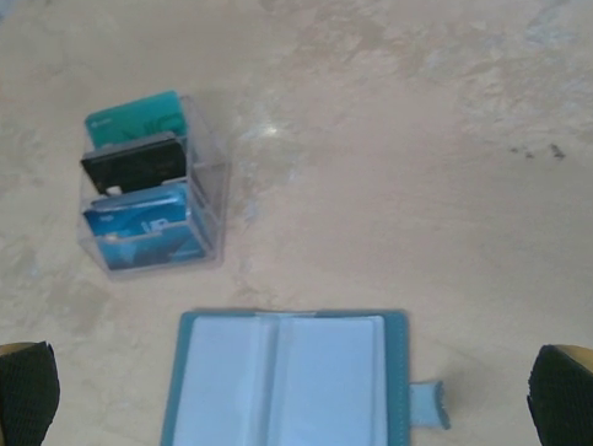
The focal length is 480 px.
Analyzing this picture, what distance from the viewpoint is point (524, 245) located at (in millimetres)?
291

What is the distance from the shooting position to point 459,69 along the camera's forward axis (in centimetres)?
35.7

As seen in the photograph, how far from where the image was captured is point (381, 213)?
335 millimetres

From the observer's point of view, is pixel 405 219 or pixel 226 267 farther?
pixel 226 267

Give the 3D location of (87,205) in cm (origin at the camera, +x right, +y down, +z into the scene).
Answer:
(-16.4, -1.4, 37.5)

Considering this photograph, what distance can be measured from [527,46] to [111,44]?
44.4cm

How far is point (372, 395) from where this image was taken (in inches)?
11.23

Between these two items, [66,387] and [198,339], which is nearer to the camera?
[198,339]

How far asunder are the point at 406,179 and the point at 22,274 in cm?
35.7

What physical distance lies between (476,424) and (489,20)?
28.6 centimetres

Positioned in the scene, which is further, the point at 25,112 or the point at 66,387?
the point at 25,112

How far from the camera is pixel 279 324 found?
32.5cm

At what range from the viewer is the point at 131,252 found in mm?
377

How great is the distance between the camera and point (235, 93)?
43.7cm

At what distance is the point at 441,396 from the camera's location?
27.3cm

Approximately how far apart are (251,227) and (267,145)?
73mm

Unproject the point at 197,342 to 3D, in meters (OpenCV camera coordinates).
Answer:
(-0.070, 0.083, 0.343)
